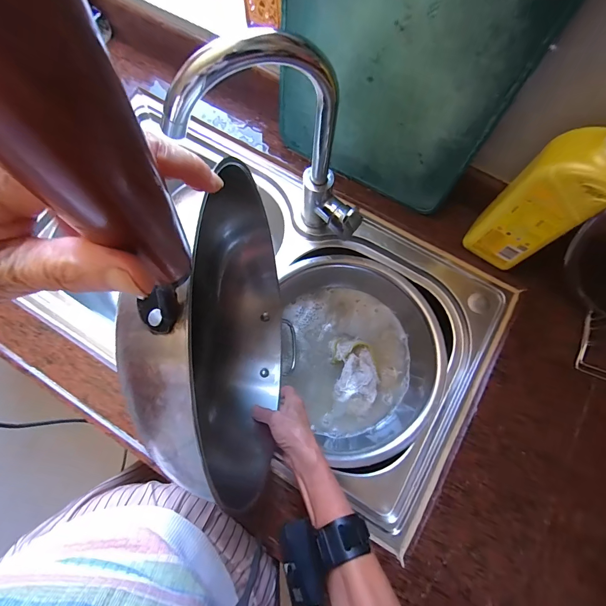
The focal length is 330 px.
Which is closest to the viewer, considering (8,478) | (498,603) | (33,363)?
(498,603)

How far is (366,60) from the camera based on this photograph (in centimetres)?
41.4

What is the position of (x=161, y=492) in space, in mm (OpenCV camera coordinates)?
(-163, 218, 381)

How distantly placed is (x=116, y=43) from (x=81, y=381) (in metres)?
0.663

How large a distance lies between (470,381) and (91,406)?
1.798 ft

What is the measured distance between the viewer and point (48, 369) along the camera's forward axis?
0.484 m

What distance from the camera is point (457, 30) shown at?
34.9 cm

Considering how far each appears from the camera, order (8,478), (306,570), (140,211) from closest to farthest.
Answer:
(140,211)
(306,570)
(8,478)

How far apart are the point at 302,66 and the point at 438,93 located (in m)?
0.192

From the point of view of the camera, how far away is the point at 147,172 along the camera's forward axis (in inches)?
4.15

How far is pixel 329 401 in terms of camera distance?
1.899ft

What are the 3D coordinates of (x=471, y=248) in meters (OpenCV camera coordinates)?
(0.267, -0.087, 0.525)

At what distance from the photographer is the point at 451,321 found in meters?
0.537

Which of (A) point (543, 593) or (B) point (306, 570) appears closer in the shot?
(B) point (306, 570)

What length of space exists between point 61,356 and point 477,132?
0.643 metres

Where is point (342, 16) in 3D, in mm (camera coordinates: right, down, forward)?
(46, -337, 390)

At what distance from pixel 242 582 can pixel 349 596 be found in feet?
0.357

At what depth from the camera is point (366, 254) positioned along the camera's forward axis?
564 mm

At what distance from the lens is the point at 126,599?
216 millimetres

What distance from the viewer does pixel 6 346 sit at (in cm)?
48.1

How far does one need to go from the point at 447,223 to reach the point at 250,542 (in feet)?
1.754

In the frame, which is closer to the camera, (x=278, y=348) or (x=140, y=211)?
(x=140, y=211)
